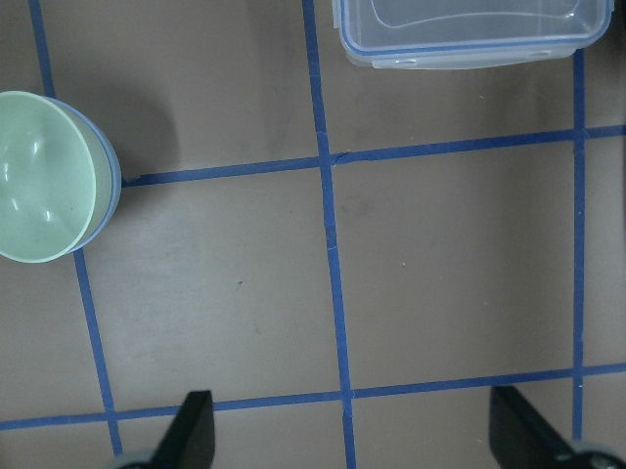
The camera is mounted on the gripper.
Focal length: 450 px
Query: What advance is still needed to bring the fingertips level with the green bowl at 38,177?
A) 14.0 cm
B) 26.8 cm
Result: B
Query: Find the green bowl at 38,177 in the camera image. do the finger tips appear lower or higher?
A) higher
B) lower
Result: B
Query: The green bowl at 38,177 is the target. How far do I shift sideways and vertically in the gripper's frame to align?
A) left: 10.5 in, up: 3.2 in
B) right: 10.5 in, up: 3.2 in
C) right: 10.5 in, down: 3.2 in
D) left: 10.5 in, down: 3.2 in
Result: A
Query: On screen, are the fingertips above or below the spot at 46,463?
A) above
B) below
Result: A
